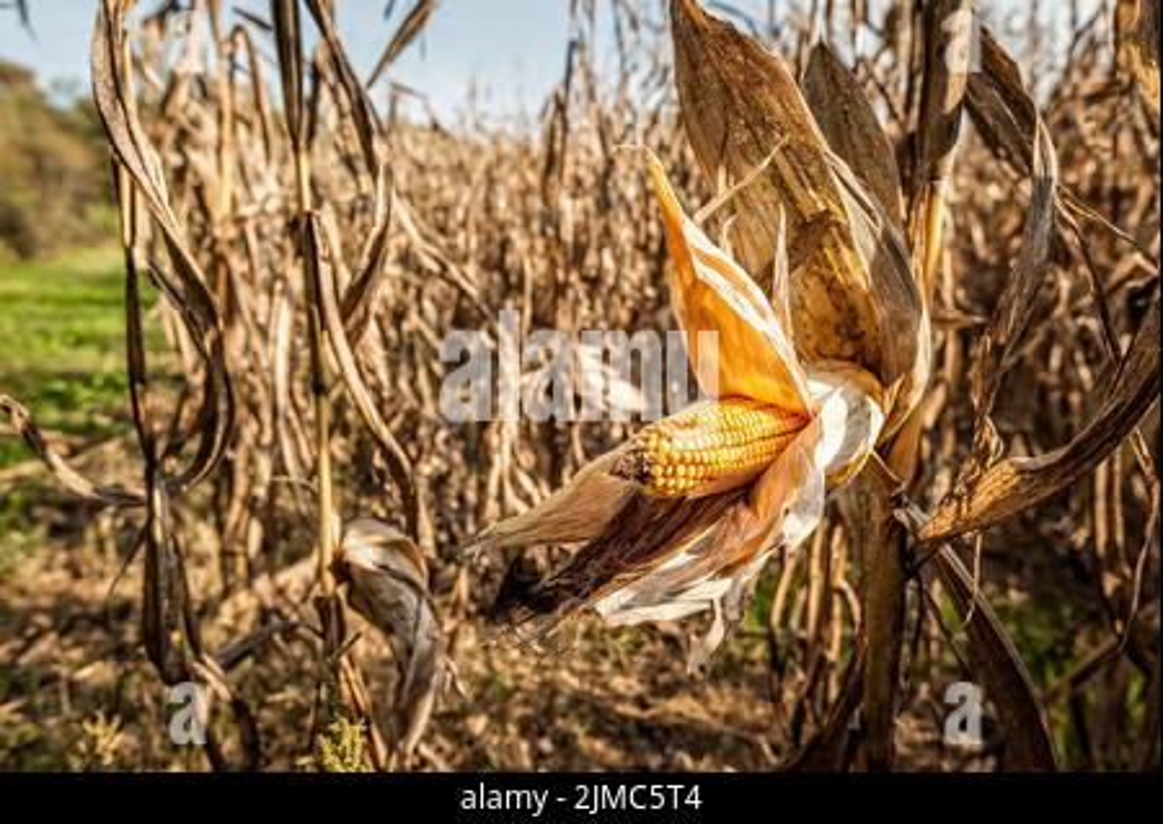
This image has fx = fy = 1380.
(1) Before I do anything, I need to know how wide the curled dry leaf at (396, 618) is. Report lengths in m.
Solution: About 0.066 m
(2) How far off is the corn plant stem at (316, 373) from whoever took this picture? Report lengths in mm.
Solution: About 1428 mm
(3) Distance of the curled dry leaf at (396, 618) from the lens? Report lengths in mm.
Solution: About 1487 mm
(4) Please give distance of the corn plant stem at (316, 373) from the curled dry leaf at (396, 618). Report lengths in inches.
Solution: About 11.0 in
